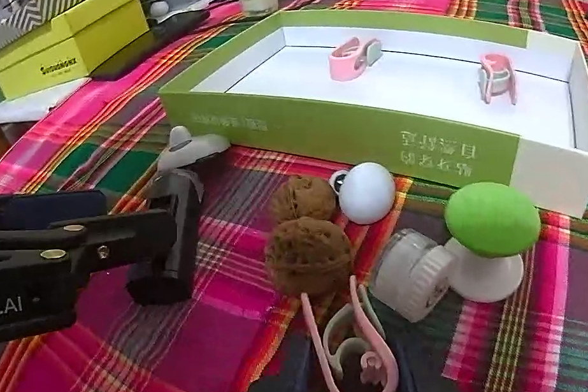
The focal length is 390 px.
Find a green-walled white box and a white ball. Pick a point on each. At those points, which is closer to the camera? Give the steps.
Green-walled white box: at (288, 119), depth: about 18.4 cm
White ball: at (367, 192), depth: about 15.3 cm
Compare the depths: 15.3 < 18.4
Closer to the camera: white ball
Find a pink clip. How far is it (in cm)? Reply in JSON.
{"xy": [355, 368], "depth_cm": 12.0}
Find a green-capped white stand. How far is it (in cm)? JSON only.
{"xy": [490, 218], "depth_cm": 12.4}
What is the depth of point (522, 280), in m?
0.141
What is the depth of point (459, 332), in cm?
13.1
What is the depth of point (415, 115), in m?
0.153
